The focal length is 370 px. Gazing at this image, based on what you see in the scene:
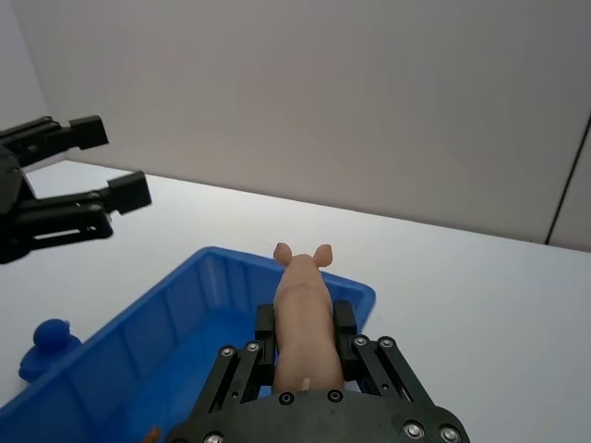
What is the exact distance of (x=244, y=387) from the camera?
0.115 m

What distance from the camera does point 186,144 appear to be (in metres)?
0.683

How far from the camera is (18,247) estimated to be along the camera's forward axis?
16.8cm

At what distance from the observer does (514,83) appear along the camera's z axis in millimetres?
420

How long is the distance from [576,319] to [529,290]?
0.051m

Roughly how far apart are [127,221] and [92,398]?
35.9cm

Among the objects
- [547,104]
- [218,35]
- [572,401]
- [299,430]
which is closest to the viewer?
[299,430]

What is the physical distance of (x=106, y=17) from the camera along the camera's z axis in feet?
2.056

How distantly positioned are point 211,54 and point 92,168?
0.406 meters

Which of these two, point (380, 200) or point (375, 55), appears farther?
point (380, 200)

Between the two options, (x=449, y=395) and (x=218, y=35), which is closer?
(x=449, y=395)

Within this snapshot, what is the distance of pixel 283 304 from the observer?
158 mm

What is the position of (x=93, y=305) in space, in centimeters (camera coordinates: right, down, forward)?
(-22.8, 9.6, 41.1)

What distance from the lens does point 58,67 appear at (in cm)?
73.9

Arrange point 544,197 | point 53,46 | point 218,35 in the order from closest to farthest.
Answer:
1. point 544,197
2. point 218,35
3. point 53,46

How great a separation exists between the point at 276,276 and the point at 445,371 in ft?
0.559

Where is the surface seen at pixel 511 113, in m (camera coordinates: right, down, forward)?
(0.262, -0.132, 0.435)

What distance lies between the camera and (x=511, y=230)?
49.7 cm

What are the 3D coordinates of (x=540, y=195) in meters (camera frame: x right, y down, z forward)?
(0.315, -0.034, 0.461)

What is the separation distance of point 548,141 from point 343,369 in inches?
17.26

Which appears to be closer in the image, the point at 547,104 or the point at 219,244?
the point at 547,104

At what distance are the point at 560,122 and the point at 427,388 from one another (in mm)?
342

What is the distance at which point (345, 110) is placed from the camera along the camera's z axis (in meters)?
0.525
